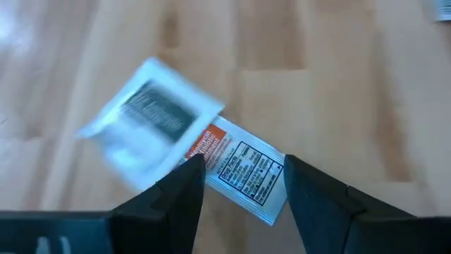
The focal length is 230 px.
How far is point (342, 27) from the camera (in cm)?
12.8
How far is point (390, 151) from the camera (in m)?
0.109
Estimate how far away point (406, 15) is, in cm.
13.0
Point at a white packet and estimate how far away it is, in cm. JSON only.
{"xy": [148, 125], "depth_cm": 11.5}
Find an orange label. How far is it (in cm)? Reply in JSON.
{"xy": [208, 140], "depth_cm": 11.2}
